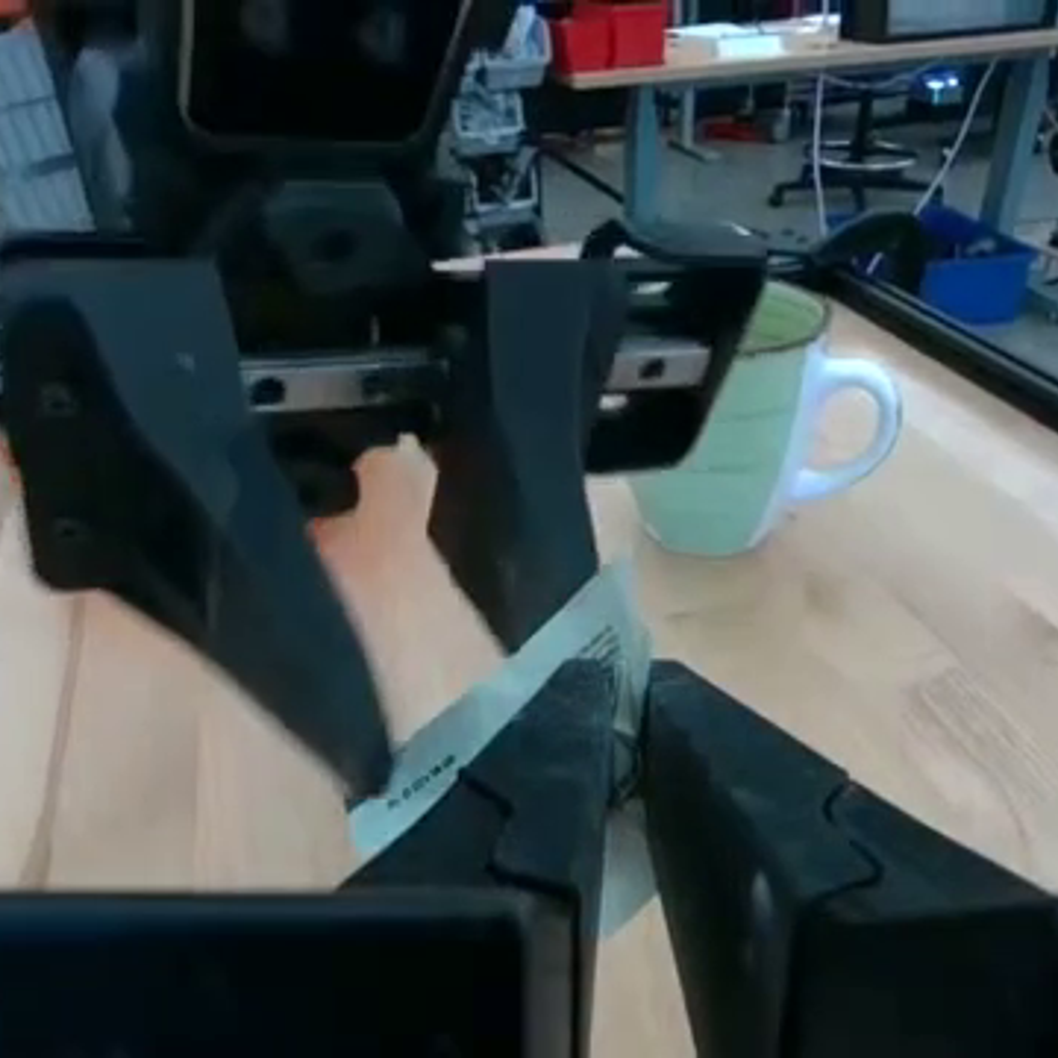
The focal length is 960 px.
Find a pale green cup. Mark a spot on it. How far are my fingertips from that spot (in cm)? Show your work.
Where the fingertips would meet: at (617, 696), depth ≈ 10.9 cm
Pale green cup: at (712, 501), depth ≈ 39.7 cm
Forward = object depth − fingertip depth = 39.7 − 10.9 = 28.8 cm
Right of the fingertips ≈ 6.8 cm
Down from the fingertips ≈ -3.2 cm
Distance = √(forward² + right² + down²) = √(28.8² + 6.8² + (-3.2)²) = 29.8 cm
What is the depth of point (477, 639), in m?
0.384
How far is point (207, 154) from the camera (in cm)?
16.0
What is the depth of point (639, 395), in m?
0.225
